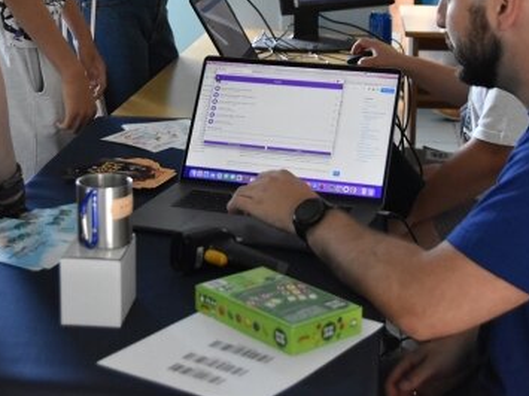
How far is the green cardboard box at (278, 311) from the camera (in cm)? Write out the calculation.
Opposite edges: (205, 281), (347, 339)
Actual span ≈ 16.7 cm
Apparent span = √((347 - 205)² + (339 - 281)²) = 153 px
Focal length ≈ 1070 px
Distance = focal length × actual span / apparent span = 1070 × 16.7 / 153 = 116.8 cm
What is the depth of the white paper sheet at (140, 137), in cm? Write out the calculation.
Opposite edges: (101, 139), (188, 132)
Actual span ≈ 16.6 cm
Apparent span = √((188 - 101)² + (139 - 132)²) = 87 px
Distance = focal length × actual span / apparent span = 1070 × 16.6 / 87 = 204.2 cm
